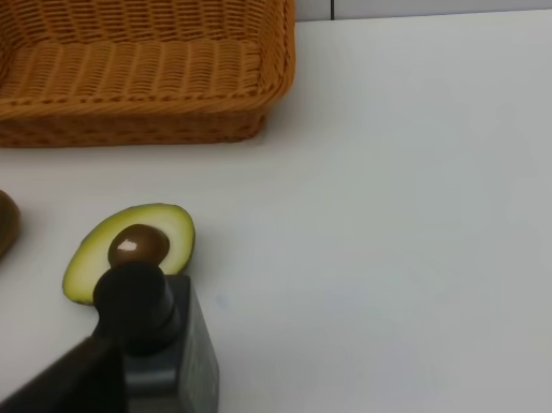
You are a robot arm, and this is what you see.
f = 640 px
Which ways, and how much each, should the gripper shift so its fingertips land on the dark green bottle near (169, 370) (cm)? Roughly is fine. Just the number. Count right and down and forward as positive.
(-7, 11, 15)
